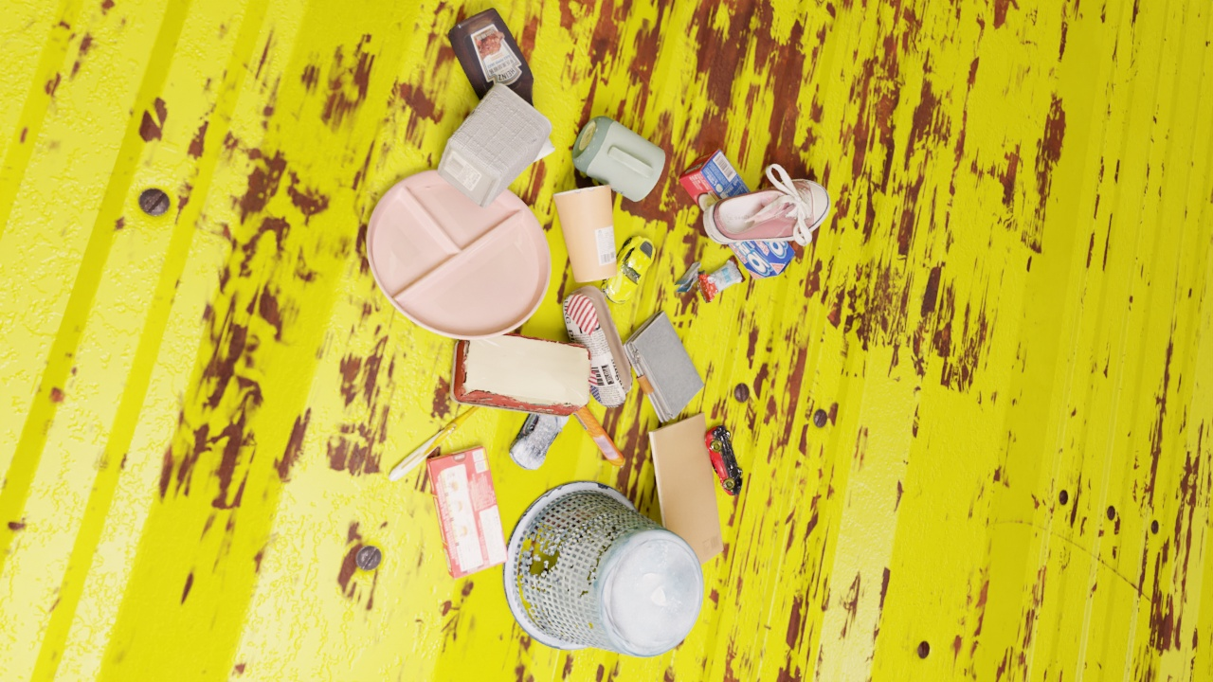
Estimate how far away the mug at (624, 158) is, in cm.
117.3
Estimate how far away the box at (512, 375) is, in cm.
109.4
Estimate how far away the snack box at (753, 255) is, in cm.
130.3
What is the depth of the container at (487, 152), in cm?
107.3
